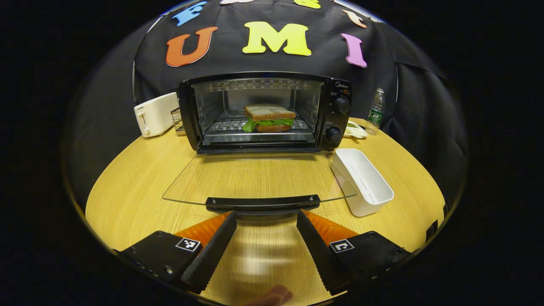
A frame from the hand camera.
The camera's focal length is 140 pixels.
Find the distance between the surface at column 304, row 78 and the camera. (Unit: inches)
~7.6 inches.
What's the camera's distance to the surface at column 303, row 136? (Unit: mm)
~288 millimeters.
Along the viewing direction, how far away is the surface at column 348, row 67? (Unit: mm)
~494 millimeters.
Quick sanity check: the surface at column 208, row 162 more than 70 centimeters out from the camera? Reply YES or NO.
NO.
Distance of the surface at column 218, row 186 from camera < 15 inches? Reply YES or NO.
YES.
